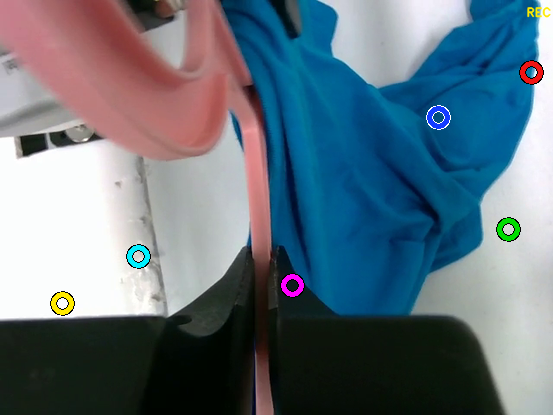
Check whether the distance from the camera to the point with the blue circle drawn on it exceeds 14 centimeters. Yes
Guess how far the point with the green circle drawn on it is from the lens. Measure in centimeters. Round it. I'd say 33 centimeters.
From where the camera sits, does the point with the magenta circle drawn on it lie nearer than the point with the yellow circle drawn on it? Yes
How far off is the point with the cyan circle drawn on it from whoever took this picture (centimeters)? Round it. It's about 34 centimeters away.
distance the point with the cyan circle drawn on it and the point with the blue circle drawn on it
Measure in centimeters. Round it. Around 32 centimeters.
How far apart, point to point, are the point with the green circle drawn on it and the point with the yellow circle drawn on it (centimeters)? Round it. Somewhere around 45 centimeters.
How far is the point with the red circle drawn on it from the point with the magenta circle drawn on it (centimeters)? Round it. Close to 35 centimeters.
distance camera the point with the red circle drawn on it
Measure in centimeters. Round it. Roughly 31 centimeters from the viewpoint.
